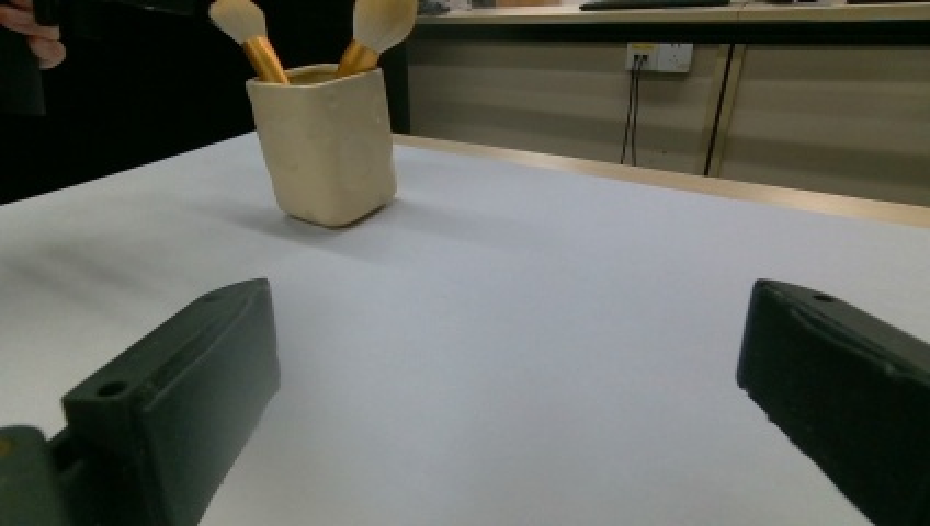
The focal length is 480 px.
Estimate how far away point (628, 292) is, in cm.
27.7
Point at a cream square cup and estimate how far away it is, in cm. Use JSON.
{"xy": [321, 115], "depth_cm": 32.4}
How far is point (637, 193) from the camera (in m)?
0.398
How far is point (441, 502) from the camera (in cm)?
17.1
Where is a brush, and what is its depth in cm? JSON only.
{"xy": [237, 27], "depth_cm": 33.6}
